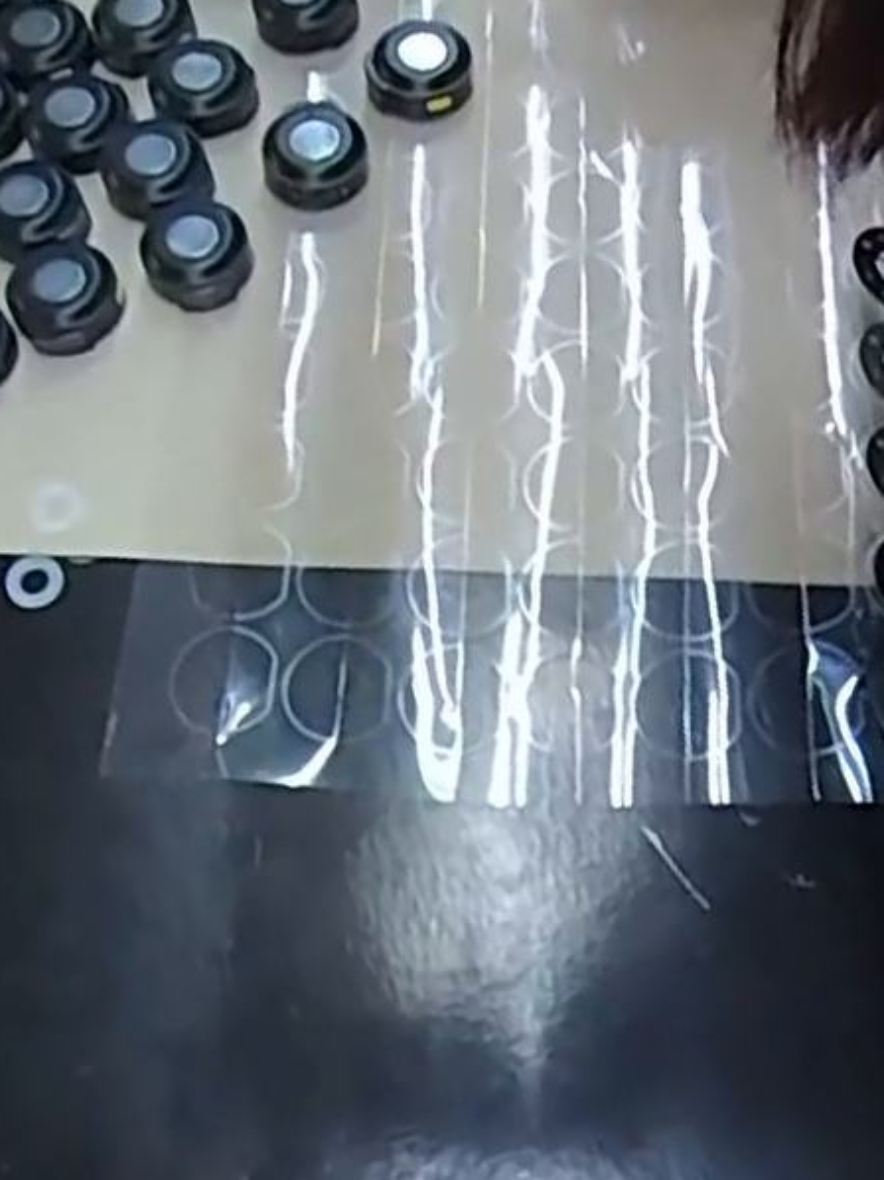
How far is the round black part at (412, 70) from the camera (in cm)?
39.7
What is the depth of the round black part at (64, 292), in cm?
37.0
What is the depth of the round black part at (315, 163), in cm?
38.5
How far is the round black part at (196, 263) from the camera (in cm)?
37.3
